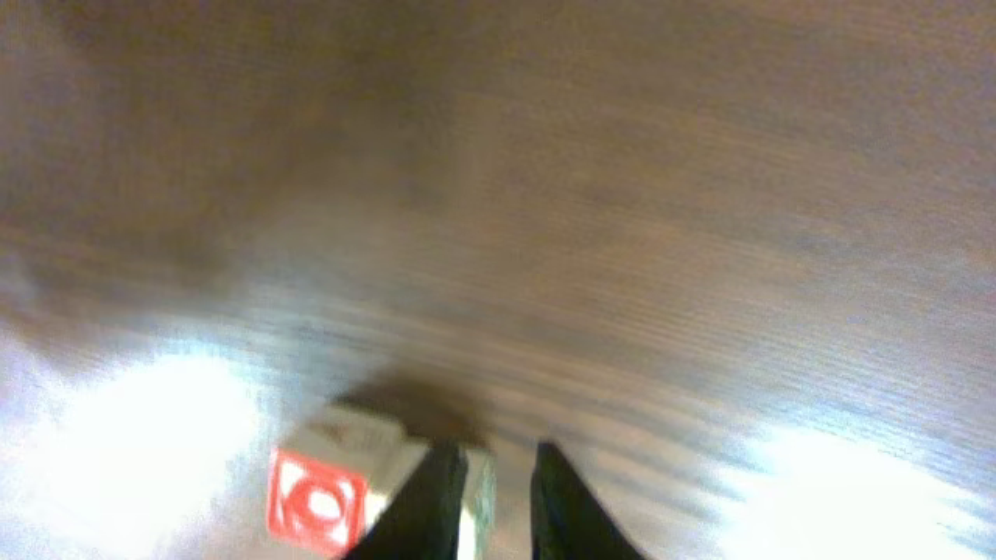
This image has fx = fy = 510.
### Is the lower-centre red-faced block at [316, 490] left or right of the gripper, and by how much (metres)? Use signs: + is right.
-0.049

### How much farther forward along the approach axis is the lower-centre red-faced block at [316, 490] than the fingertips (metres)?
0.031

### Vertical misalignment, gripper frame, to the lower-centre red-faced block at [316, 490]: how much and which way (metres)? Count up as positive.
-0.041

